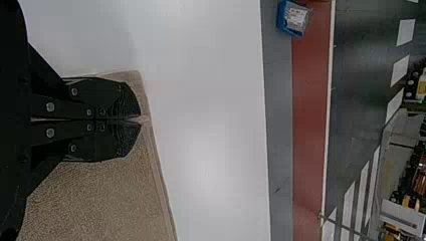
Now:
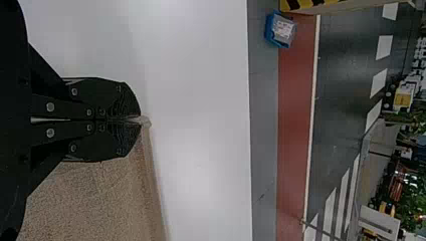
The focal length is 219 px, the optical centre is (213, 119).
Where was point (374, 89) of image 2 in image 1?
[395, 78]
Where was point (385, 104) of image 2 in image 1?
[407, 93]
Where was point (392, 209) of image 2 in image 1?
[416, 203]
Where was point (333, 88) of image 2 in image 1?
[350, 78]
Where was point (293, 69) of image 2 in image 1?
[308, 59]
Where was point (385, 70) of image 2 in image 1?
[407, 57]
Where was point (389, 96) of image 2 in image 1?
[411, 85]
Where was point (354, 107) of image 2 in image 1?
[373, 97]
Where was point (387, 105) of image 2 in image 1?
[409, 94]
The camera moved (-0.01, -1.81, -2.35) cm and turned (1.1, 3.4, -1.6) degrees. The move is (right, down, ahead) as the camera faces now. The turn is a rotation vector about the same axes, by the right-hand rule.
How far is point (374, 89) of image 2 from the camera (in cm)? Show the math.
Match in image 1: (395, 78)
Lens distortion: small
Corrected for the turn = (395, 78) rotated by (-1.1, -3.4, 1.6) degrees = (374, 89)
Parallax in x = 374 − 374 = 0 px, too small to triangulate
Depth by eye ≈ 577.0 cm
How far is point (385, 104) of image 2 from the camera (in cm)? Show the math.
Match in image 1: (407, 93)
Lens distortion: small
Corrected for the turn = (407, 93) rotated by (-1.1, -3.4, 1.6) degrees = (385, 103)
Parallax in y = 103 − 104 = -1 px, too small to triangulate
Depth by eye ≈ 719.5 cm
